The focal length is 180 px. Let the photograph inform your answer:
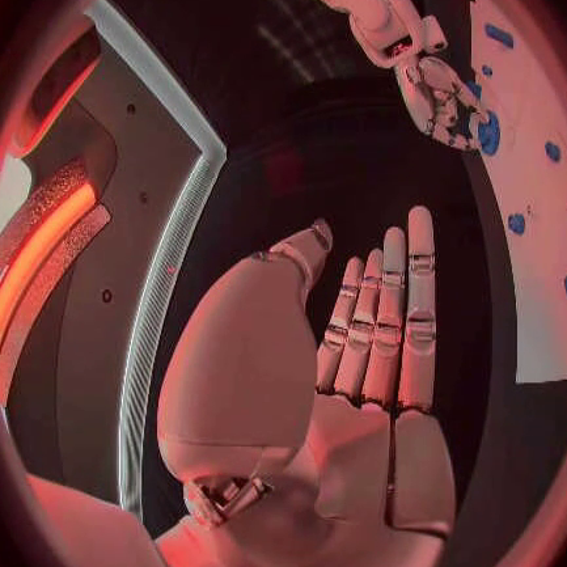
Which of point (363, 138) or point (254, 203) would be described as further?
point (254, 203)

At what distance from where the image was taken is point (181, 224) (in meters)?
1.34

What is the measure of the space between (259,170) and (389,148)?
0.80 meters

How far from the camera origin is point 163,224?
1.27 meters

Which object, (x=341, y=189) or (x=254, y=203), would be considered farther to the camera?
(x=254, y=203)

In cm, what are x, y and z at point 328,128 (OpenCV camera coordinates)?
(24.9, -73.1, 88.0)

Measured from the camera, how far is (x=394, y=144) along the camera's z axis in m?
0.62

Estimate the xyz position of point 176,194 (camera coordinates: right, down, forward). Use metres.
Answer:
(-0.959, -0.633, 1.357)

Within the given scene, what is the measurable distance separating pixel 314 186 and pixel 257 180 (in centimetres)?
46.1

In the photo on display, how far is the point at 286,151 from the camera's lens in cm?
102.1

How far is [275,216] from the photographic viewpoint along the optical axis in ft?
2.91

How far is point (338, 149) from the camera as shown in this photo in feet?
2.60

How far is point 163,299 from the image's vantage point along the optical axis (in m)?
1.21

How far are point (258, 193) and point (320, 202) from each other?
1.455 ft

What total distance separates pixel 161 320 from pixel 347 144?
1530 millimetres

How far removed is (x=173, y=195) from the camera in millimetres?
1338

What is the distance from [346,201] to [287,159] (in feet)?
1.66

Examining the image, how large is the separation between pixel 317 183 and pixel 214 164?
4.126ft

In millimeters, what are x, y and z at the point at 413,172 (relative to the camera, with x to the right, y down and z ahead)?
(520, -371, 552)

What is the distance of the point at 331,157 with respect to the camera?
802 mm
